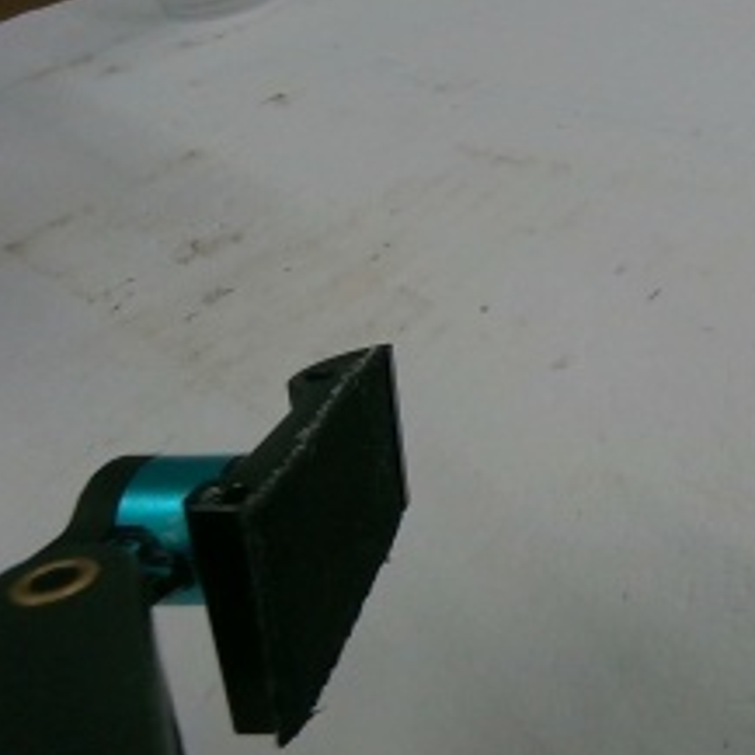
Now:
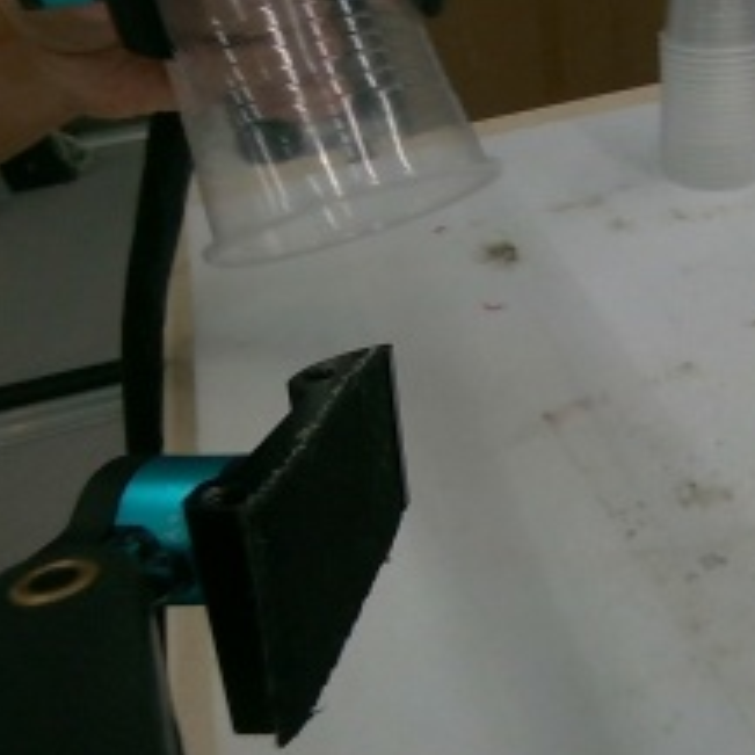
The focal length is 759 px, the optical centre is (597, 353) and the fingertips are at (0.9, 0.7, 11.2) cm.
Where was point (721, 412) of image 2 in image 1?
[232, 177]
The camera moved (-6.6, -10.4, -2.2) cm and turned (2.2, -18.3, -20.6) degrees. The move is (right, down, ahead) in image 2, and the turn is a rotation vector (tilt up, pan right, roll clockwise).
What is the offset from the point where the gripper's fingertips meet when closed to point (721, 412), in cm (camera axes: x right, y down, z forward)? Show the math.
Match in image 1: (232, 177)
Lens distortion: small
With the camera's turn undone = (232, 177) rotated by (-2.2, 18.3, 20.6) degrees = (566, 154)
Disparity in y = 154 - 412 = -258 px
Pixels from centre = 154 - 353 = -199 px
Depth = (focal length × move down - pixels from centre × move ahead) / disparity = (759 × (-10.4) - (-199) × (-2.2)) / (-258) = (-7893.6 - 437.8) / (-258) = -8331.4 / (-258) = 32.3 cm
Right of the camera = (x - centre x) × depth / focal length = (721 - 597) × 32.3 / 759 = 5.3 cm
Down from the camera = (y - centre y) × depth / focal length = (412 - 353) × 32.3 / 759 = 2.5 cm
From the fingertips = (right, down, depth) - fingertips = (5.3, 2.5, 32.3) - (0.9, 0.7, 11.2) = (4.4, 1.8, 21.1) cm
If I closed now, would that point be between the fingertips? no
